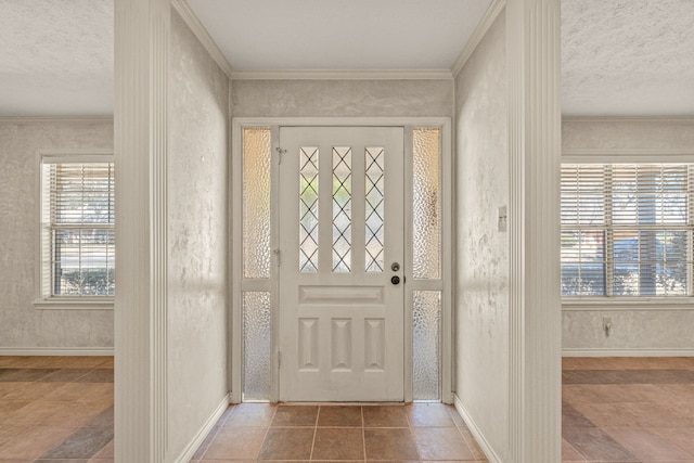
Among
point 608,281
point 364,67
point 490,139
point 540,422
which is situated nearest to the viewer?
point 540,422

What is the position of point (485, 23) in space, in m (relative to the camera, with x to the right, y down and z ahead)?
(0.81, -1.22, 2.53)

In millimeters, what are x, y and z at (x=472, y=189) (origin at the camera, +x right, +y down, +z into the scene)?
(838, -283, 2879)

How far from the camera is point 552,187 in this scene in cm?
186

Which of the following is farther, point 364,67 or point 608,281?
point 608,281

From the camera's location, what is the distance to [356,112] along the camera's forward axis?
3.34m

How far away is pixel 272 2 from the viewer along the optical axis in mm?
2357

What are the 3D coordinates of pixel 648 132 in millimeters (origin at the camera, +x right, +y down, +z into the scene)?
(3216, -1051, 4582)

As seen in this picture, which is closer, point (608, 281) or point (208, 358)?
point (208, 358)

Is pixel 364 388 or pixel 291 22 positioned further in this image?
pixel 364 388

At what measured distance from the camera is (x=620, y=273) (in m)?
4.64

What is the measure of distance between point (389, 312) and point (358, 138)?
54.3 inches

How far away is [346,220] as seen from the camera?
335 cm

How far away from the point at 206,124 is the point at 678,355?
5186 millimetres

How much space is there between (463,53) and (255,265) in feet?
7.14

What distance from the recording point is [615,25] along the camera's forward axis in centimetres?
261

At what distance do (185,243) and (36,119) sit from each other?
348 centimetres

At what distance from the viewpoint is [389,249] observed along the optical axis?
3350 mm

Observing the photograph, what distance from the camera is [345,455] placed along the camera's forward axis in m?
2.52

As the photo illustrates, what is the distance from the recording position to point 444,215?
10.9 ft

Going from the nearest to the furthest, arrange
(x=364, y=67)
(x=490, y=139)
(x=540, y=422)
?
(x=540, y=422) < (x=490, y=139) < (x=364, y=67)

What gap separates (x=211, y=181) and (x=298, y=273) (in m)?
0.95

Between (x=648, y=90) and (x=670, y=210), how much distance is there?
1579 millimetres
